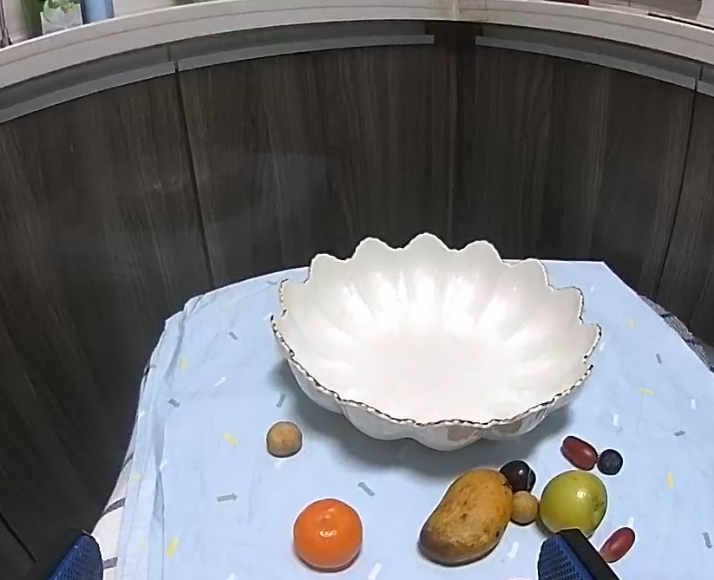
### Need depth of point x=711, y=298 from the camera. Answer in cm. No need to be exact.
Depth: 57 cm.

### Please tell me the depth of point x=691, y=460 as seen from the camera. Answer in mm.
Roughly 371 mm.

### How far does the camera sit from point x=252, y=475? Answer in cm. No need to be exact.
It's about 38 cm away.

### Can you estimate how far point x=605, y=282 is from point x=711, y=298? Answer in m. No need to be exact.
Looks like 0.15 m.

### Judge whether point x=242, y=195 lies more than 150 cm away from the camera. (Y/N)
N

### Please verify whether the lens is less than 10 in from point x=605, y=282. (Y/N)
N

